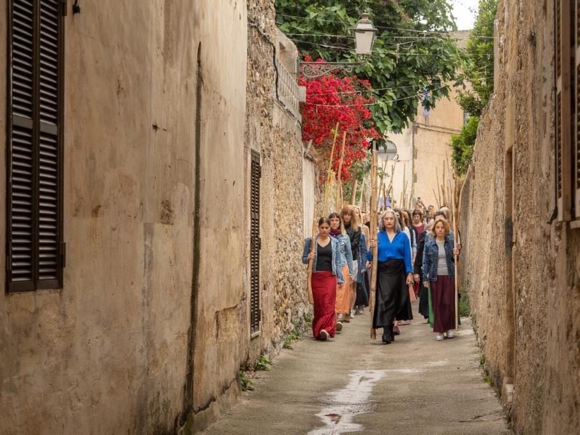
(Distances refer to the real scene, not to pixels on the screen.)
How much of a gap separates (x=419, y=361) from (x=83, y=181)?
844 centimetres

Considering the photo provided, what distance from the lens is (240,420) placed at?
939cm

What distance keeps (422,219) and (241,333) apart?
14.6m

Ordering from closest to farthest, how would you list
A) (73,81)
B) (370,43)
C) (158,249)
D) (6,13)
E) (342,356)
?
(6,13)
(73,81)
(158,249)
(342,356)
(370,43)

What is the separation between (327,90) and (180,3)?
1509 cm

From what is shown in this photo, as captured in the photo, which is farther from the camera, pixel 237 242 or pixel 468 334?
pixel 468 334

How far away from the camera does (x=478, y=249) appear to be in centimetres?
1640

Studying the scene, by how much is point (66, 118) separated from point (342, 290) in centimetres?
1348

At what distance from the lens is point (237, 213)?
10.7 m

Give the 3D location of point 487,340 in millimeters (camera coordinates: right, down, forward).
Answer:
(2135, 1330, 12317)

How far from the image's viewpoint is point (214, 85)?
9.42m

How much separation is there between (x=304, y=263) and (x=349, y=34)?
11393 mm

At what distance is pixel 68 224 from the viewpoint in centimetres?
573

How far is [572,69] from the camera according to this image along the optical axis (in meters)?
5.21

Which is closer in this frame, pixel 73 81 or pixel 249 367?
pixel 73 81

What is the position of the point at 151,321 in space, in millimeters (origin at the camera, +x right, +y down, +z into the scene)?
(-900, 674, 7392)

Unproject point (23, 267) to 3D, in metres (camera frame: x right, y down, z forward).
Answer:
(-1.21, 0.23, 5.15)

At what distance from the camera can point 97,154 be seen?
20.3 feet

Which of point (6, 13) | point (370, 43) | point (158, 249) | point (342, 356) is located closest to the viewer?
point (6, 13)

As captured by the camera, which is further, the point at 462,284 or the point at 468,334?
the point at 462,284

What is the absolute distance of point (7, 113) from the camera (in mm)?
4908

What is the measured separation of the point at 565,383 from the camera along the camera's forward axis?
18.2 ft

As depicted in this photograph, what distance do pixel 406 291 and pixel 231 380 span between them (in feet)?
22.1
